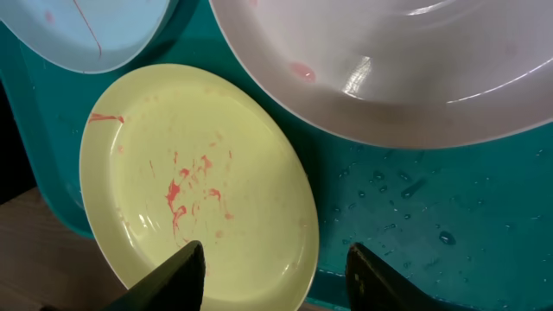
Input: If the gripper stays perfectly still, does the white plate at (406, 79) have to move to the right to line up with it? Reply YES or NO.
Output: NO
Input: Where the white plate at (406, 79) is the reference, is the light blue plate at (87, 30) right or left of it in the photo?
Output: left
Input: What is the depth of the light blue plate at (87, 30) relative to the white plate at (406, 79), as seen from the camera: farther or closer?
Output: farther
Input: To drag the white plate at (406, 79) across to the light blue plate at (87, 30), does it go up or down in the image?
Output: up
